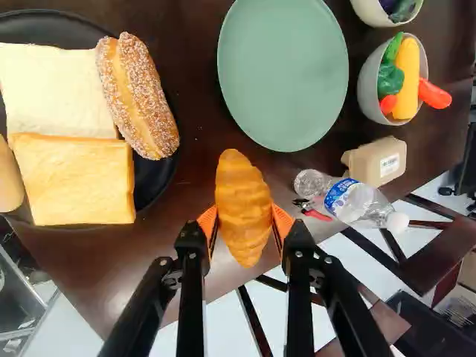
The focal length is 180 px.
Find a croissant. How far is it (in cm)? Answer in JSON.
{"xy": [245, 207], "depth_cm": 16.9}
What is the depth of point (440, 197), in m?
2.13
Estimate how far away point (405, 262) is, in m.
0.50
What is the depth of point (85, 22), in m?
0.19
